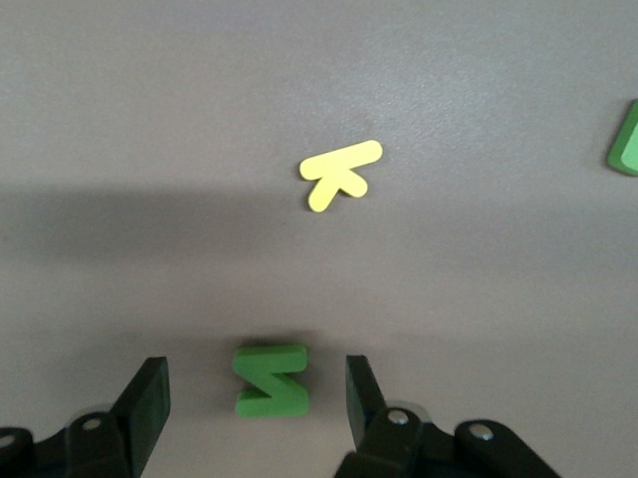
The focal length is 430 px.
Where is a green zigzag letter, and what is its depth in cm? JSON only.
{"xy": [273, 378], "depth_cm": 18.2}
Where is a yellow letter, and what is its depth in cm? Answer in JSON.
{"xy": [342, 174], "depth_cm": 17.2}
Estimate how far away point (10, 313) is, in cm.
18.3
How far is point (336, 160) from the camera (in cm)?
17.1
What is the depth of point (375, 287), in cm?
18.6
